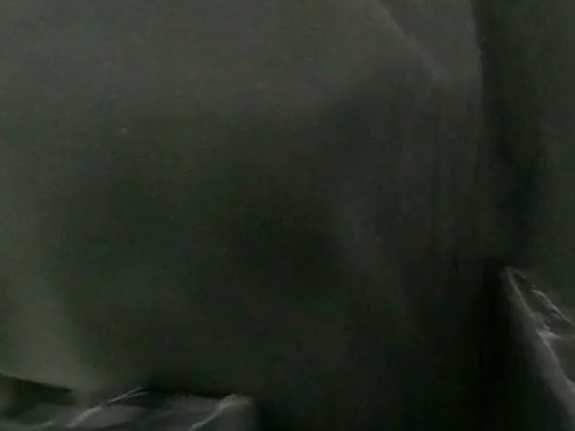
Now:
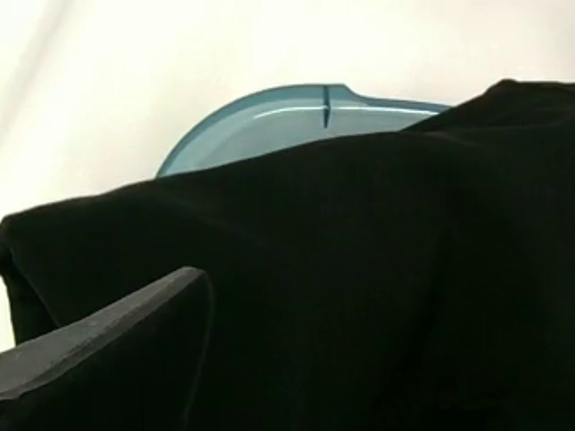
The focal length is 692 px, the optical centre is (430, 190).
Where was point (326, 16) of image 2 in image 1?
out of view
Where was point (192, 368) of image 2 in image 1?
on the gripper
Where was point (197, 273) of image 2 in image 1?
on the gripper
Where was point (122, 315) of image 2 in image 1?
on the gripper
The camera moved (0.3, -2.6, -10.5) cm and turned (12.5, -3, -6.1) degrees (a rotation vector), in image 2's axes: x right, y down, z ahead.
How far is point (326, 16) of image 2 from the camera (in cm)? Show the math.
Match in image 1: out of view, so can't triangulate
Depth ≈ 44.9 cm
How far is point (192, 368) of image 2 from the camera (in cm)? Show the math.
Match in image 1: it moves with the camera, so can't triangulate
Depth ≈ 13.8 cm
